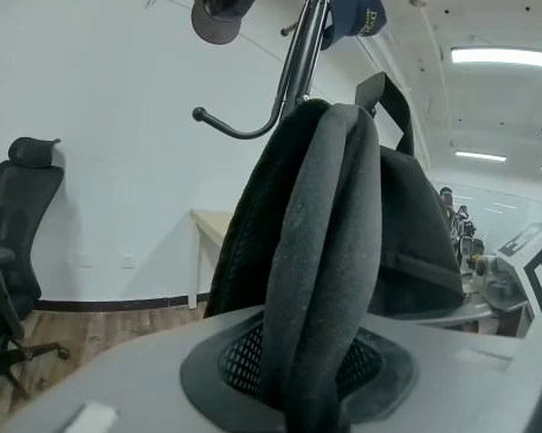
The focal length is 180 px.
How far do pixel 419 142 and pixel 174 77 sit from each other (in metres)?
4.131

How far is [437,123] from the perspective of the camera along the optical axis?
2.890 metres

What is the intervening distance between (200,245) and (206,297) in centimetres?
43.7

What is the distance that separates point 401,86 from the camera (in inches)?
64.24

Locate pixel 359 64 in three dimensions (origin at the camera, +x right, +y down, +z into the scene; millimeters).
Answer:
(1158, -2122, 1836)

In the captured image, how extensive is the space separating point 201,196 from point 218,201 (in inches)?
4.85

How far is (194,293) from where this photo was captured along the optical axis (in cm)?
121.8

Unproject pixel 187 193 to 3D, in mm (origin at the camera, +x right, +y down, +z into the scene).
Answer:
(-542, -149, 1113)

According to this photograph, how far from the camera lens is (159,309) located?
110.0 cm

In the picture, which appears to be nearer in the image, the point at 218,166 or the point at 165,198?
the point at 165,198

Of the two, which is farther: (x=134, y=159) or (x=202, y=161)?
(x=202, y=161)

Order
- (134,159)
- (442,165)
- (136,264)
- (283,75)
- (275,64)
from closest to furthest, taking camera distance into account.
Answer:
(283,75) < (134,159) < (136,264) < (275,64) < (442,165)

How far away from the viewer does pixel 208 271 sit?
4.184 ft

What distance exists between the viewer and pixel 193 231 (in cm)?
118.3

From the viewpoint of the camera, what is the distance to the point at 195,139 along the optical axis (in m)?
1.061

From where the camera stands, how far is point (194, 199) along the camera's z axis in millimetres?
1148

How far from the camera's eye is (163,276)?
1.118 meters

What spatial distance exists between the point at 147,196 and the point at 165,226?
8.46 inches

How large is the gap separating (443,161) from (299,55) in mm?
5998

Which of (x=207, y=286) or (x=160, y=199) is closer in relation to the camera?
(x=160, y=199)

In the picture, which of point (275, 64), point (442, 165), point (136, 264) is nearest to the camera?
point (136, 264)

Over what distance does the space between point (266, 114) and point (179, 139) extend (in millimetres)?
696

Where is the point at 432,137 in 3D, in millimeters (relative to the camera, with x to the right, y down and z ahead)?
(4135, -2098, 3336)
